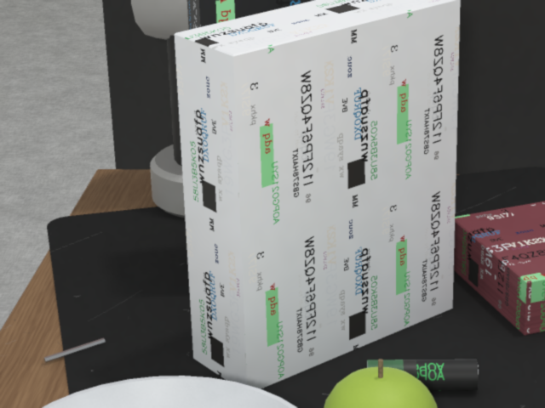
Tell me which of the spot at pixel (152, 53) and the box at (317, 179) is more distant from the lens.
Answer:
spot at pixel (152, 53)
How far is the spot at pixel (138, 402) from me, looking through this camera? Answer in cm. Round it. Number only.
Answer:
77
hey which is further back, the battery at (438, 372) or the spot at pixel (140, 137)
Answer:
spot at pixel (140, 137)
What's the z-distance of the spot at pixel (348, 293) from the camera? Answer in cm. Round it. Number only.
Answer:
85
farther from camera: the spot at pixel (438, 150) than the spot at pixel (183, 216)? Return a boolean.
Answer:
false
In the actual world, the battery at (438, 372) is how far from the box at (317, 179)? Answer in cm. Round it. Number only.
Answer:
13
What's the camera depth reading for the spot at pixel (369, 279)? Answer in cm. Round it. Number only.
Answer:
86
